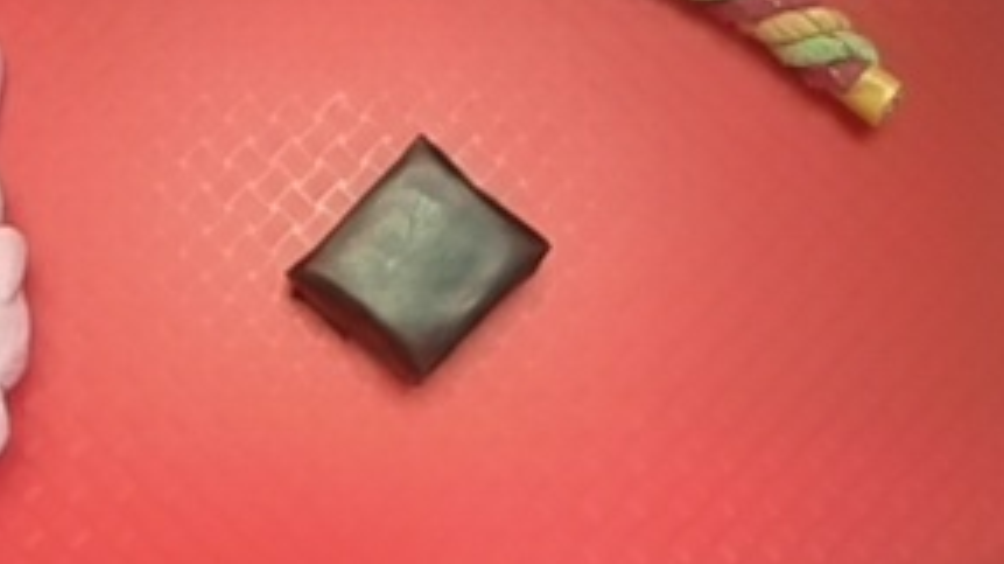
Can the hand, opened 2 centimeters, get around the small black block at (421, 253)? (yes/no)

No

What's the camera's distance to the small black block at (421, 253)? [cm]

Close to 27.4 centimeters.

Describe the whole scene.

A dark, square object lies turned like a diamond on a red surface. A twisted, multicoloured piece with a yellow tip enters at the top right. Something pale pink and lumpy is partly visible at the left edge.

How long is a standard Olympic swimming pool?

50 metres

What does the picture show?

A dark, square object with a slightly shiny top sits on a red surface, with parts of other objects at the edges.

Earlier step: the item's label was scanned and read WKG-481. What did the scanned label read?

The label read WKG-481.

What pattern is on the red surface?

It has a faint woven, basket-like pattern.

